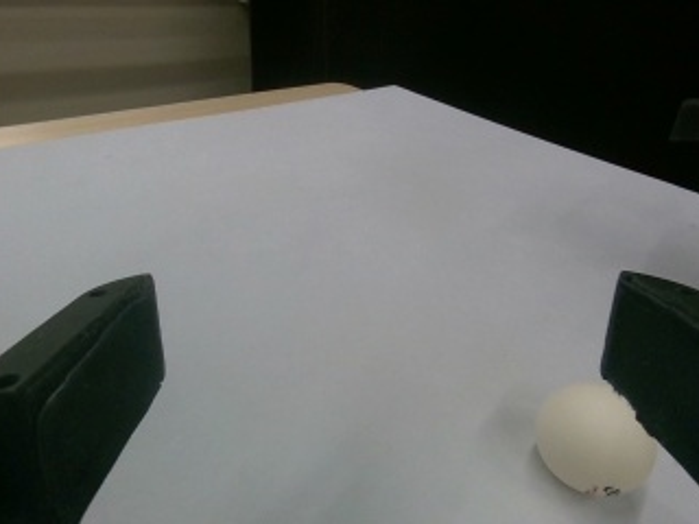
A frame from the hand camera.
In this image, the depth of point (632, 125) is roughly 30.6 in.
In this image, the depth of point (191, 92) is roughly 61.9 in.
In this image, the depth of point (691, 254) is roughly 14.0 in.
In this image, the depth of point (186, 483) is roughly 6.2 in.
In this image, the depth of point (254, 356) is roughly 8.2 in.
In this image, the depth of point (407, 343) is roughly 9.1 in.
